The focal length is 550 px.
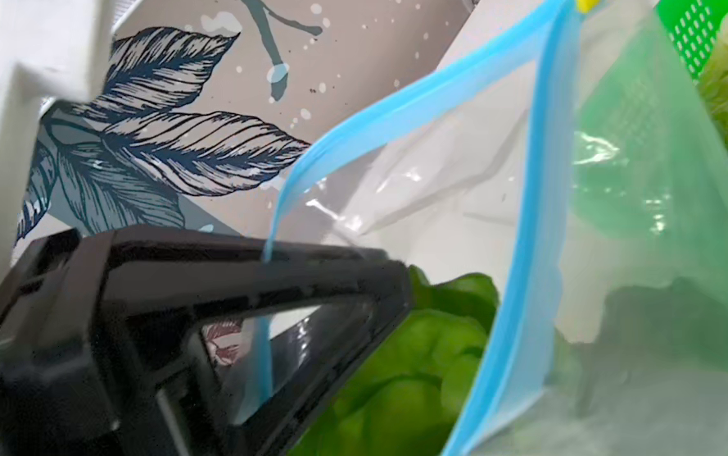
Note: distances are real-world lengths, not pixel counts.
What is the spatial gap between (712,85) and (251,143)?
0.481 metres

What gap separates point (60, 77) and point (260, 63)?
1.764 ft

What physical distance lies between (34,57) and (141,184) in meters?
0.508

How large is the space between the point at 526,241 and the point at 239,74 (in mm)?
584

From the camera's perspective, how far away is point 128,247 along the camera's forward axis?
167 mm

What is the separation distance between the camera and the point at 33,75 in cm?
12.3

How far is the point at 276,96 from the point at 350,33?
0.125 meters

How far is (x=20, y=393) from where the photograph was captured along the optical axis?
0.392 feet

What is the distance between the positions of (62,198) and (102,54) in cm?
49.4

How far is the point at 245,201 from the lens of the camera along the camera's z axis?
67.5cm

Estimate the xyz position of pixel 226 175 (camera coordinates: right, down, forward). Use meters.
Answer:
(-0.155, -0.060, 0.653)

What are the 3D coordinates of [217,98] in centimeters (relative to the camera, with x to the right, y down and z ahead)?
(-15.9, -13.7, 62.1)

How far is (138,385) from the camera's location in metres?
0.135

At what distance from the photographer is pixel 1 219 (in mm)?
138

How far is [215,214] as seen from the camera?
65.9cm

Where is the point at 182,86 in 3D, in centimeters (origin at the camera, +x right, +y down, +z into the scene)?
(-19.0, -14.3, 59.7)

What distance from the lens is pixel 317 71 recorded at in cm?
68.2

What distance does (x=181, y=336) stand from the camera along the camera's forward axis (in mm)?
142
